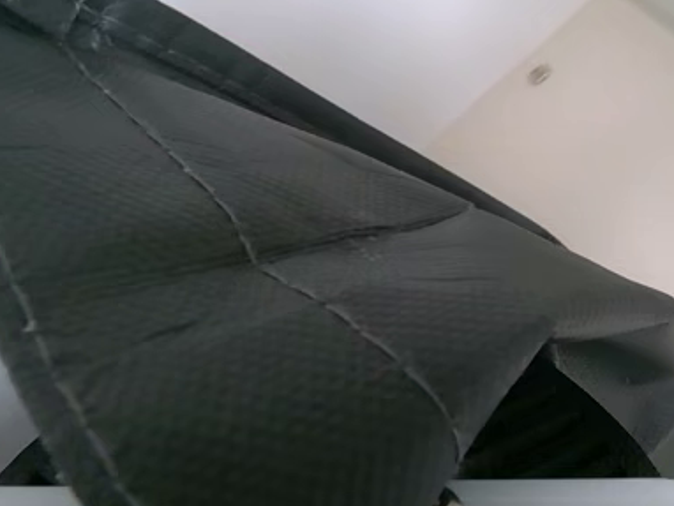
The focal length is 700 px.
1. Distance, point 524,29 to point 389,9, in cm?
12.2 cm
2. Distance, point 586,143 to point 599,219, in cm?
5.8 cm
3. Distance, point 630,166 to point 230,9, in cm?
27.0 cm
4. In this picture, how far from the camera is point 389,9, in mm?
429 mm
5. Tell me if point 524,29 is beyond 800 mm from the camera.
No
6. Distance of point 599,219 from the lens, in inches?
17.5 in
